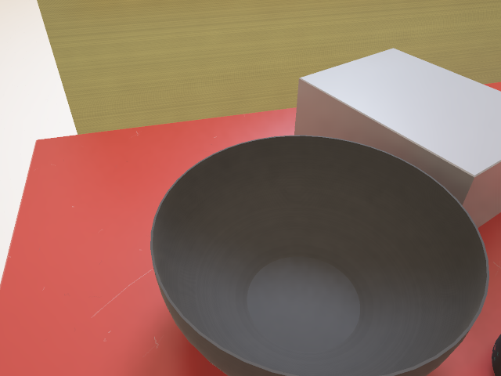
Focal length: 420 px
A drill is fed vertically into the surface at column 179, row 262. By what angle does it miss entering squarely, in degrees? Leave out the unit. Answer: 59
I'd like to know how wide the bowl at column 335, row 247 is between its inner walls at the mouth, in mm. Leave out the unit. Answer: 177
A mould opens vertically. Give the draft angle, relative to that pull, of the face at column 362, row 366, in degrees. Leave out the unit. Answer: 53
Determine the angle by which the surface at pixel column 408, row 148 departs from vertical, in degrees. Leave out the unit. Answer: 0
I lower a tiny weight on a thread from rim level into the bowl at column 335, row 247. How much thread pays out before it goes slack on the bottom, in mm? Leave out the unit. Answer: 71
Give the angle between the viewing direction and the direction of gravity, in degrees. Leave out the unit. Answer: 50
